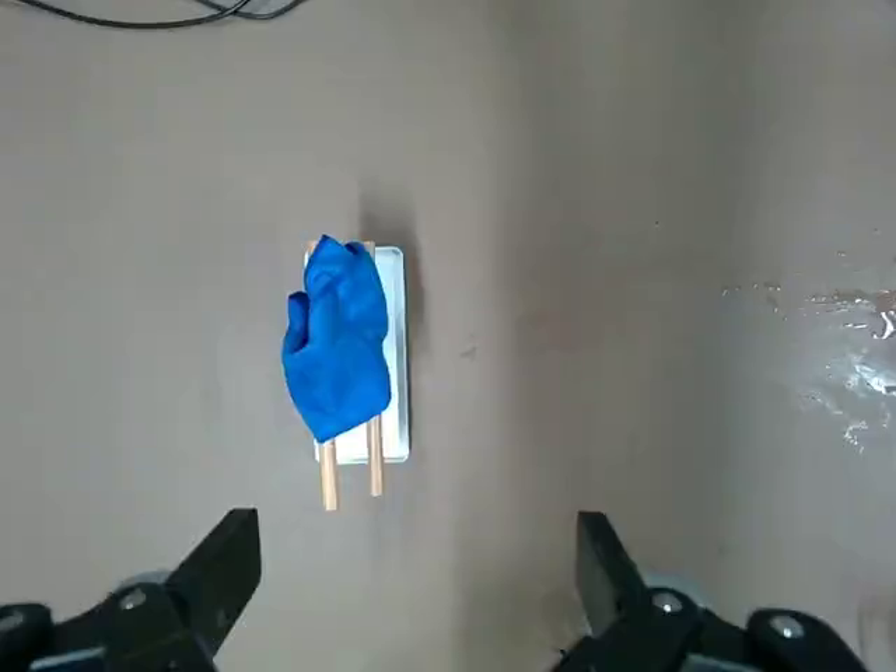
Do we move right or left to line up with the blue rag?

left

How much approach distance remains between the fingertips and the blue rag? Answer in m.

0.279

